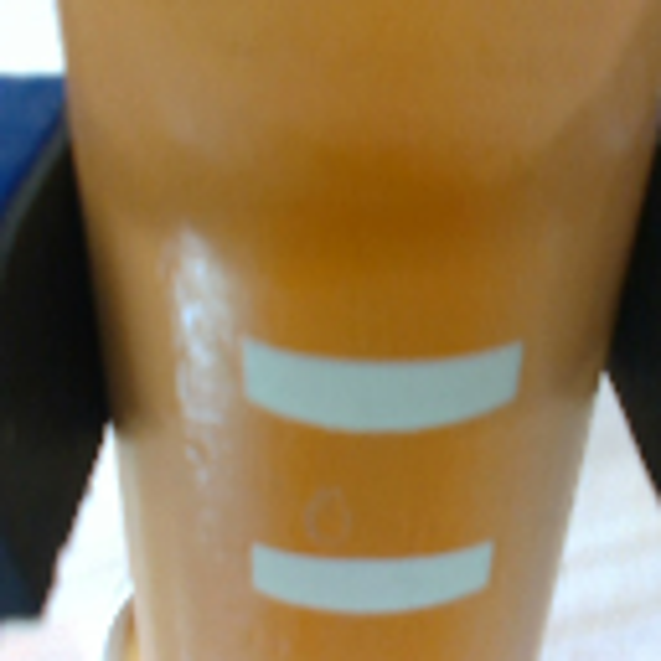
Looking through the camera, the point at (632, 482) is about 244 millimeters away.
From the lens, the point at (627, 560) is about 258 millimeters away.
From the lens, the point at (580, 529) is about 253 millimeters away.
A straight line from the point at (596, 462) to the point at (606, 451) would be 5 millimeters long.
